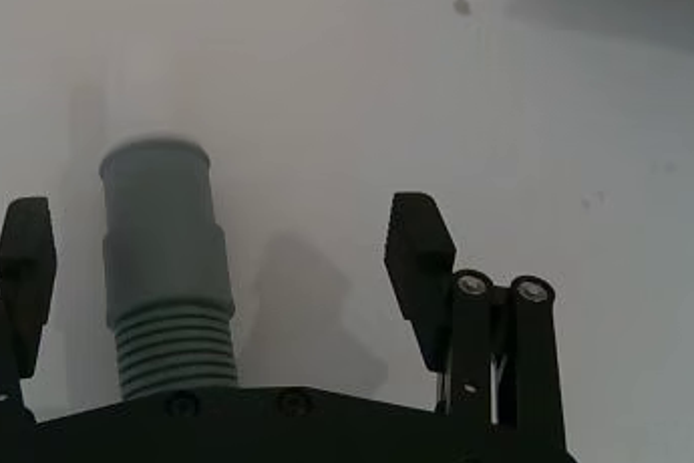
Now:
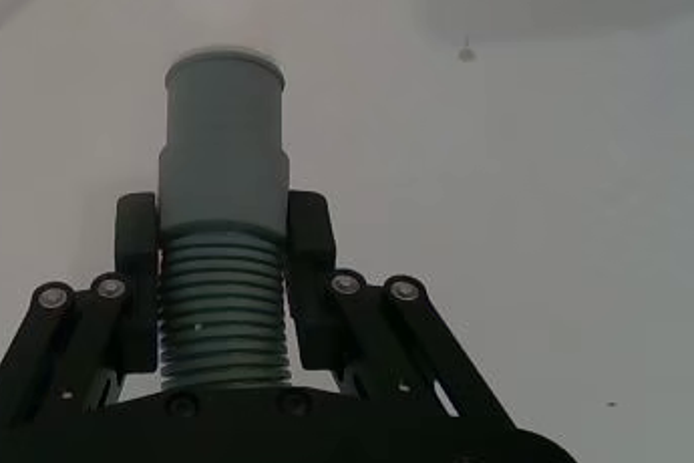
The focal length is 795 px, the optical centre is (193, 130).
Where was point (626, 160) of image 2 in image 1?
[609, 168]
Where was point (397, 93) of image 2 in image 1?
[391, 27]
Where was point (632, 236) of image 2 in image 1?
[599, 251]
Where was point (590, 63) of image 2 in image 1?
[595, 55]
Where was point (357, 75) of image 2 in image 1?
out of view
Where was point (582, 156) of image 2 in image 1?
[567, 152]
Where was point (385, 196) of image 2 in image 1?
[356, 139]
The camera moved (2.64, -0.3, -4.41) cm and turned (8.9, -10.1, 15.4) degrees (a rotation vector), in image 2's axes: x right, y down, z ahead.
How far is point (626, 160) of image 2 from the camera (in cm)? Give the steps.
In image 1: (609, 168)
Lens distortion: small
Without the rotation = (609, 168) rotated by (-8.9, 10.1, -15.4) degrees = (823, 156)
Disparity in x = 823 − 626 = 197 px
Pixels from centre = 823 − 193 = 630 px
Depth = (focal length × move right − pixels from centre × move ahead) ÷ disparity = (795 × 2.64 − 630 × (-4.41)) ÷ 197 = (2098.8 − (-2778.3)) ÷ 197 = 4877.1 ÷ 197 = 24.8 cm
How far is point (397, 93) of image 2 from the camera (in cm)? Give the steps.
In image 1: (391, 27)
Lens distortion: small
Without the rotation = (391, 27) rotated by (-8.9, 10.1, -15.4) degrees = (523, 77)
Disparity in x = 523 − 397 = 126 px
Pixels from centre = 523 − 193 = 330 px
Depth = (focal length × move right − pixels from centre × move ahead) ÷ disparity = (795 × 2.64 − 330 × (-4.41)) ÷ 126 = (2098.8 − (-1455.3)) ÷ 126 = 3554.1 ÷ 126 = 28.2 cm
